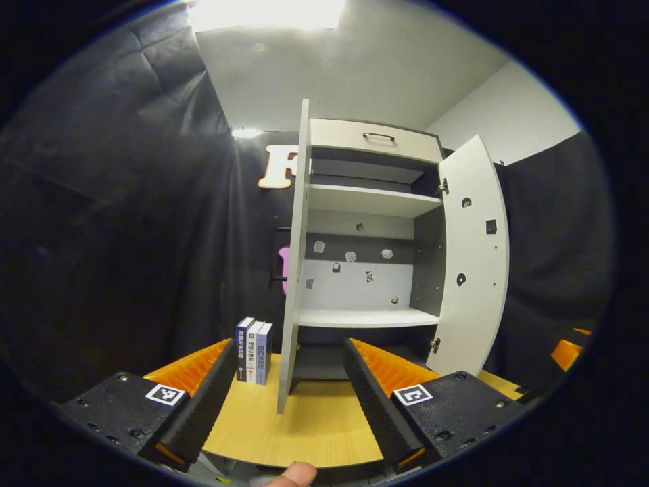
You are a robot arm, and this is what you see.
### Q: distance between the shoe cabinet near x=366, y=203 and the spot at x=399, y=288, in mm? Answer in JSON.
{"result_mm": 404}

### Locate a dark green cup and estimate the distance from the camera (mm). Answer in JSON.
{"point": null, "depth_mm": null}

### Camera-wise, the spot at x=226, y=149 or the spot at x=157, y=228, which is closer? Answer in JSON.
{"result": "spot at x=157, y=228"}

